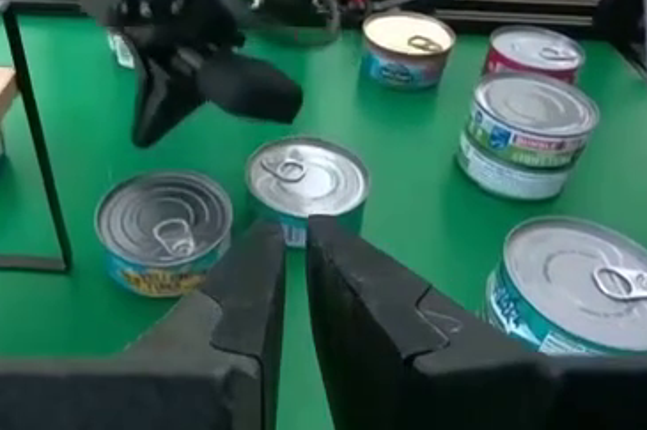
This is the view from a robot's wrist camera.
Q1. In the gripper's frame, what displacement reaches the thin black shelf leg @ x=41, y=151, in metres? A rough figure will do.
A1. 0.12 left / 0.06 down / 0.19 forward

